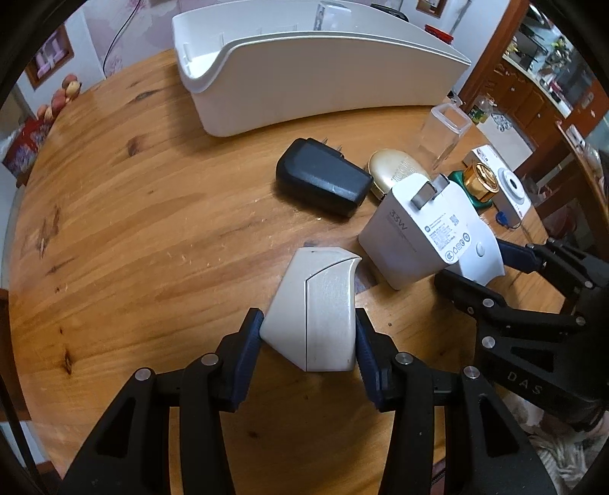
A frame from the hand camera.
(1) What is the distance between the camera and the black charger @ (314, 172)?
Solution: 13.2 cm.
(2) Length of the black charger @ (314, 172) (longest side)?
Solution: 5.6 cm.
